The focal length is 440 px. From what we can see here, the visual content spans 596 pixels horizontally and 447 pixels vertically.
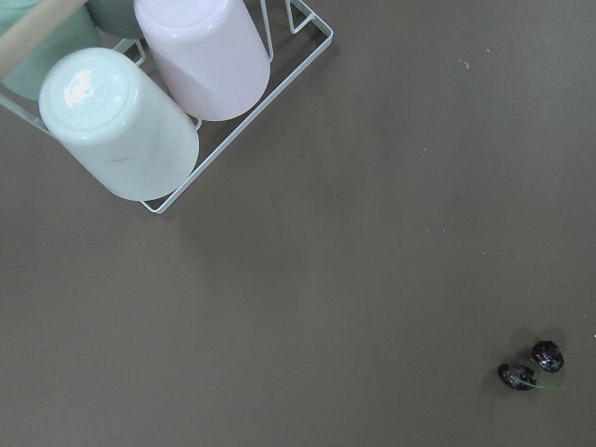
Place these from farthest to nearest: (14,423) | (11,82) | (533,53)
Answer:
(533,53), (14,423), (11,82)

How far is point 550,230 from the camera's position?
1.298ft

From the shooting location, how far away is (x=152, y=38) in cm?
24.4

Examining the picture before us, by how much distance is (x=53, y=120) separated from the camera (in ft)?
0.747

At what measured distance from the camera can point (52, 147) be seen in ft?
1.272

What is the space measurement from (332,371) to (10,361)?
0.274 metres

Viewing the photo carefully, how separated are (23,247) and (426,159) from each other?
1.195 feet

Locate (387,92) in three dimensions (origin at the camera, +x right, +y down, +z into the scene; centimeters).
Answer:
(8.2, -12.1, 40.3)

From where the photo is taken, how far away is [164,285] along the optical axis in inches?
14.93

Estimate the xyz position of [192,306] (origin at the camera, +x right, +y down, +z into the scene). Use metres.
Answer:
(-0.091, 0.072, 0.378)

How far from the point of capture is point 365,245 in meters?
0.388

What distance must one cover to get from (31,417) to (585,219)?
51.6cm

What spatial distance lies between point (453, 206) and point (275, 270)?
17.1 cm

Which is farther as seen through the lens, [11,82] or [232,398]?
[232,398]

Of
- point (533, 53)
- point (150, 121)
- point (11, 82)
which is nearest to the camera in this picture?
point (150, 121)

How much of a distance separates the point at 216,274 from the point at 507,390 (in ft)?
0.900

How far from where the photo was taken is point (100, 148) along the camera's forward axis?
9.27 inches

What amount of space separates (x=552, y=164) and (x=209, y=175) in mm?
314

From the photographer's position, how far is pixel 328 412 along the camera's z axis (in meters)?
0.373

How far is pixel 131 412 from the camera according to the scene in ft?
1.207

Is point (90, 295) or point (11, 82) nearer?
point (11, 82)

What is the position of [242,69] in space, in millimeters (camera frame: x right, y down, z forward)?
(-35, -97, 278)
